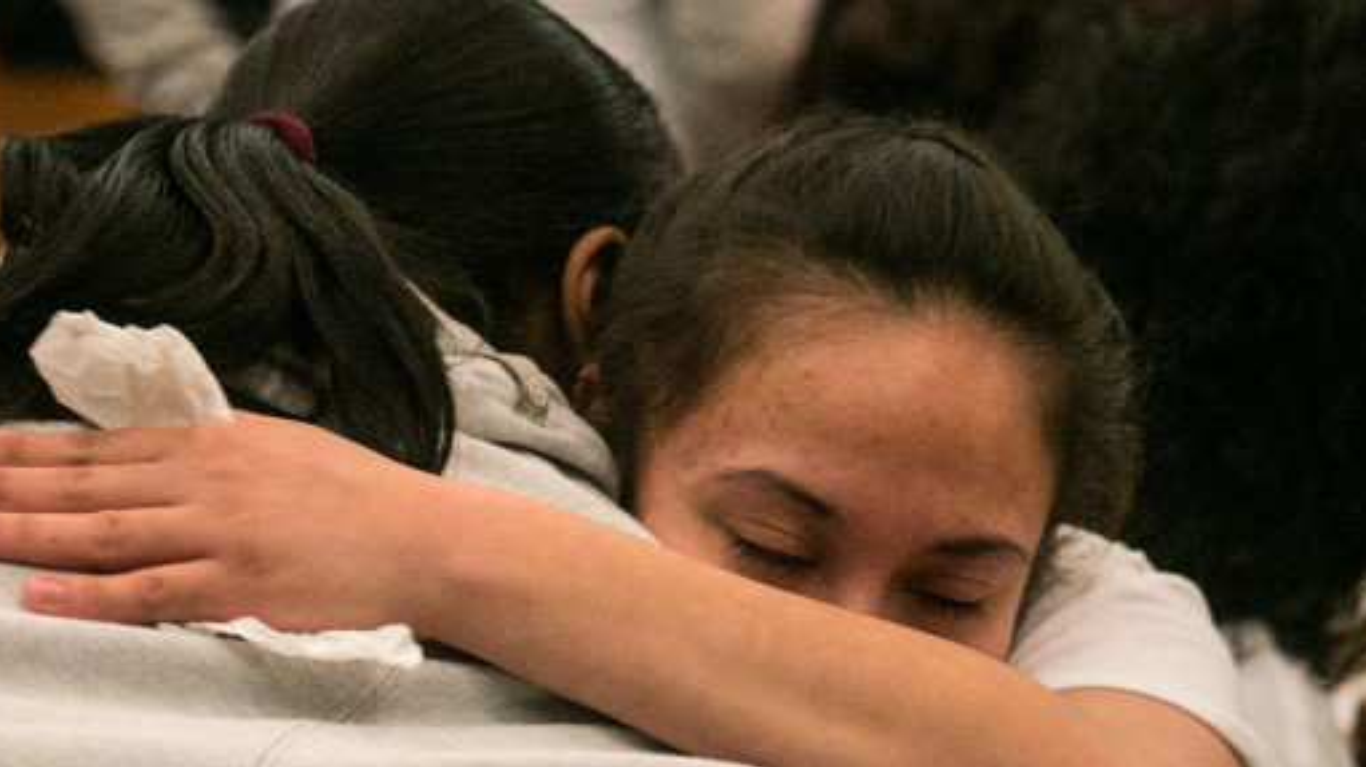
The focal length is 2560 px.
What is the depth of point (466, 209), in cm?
104.7
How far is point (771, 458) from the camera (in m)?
0.955
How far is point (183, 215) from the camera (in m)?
0.929
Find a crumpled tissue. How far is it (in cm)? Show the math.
Location: (177, 402)
Edge pixels: (68, 311), (396, 666)
Apparent size = sqrt((396 - 68)^2 + (666 - 311)^2) = 483 px
True size ≈ 16.0 cm
Depth = focal length * true size / apparent size = 2560 * 16.0 / 483 = 84.8 cm
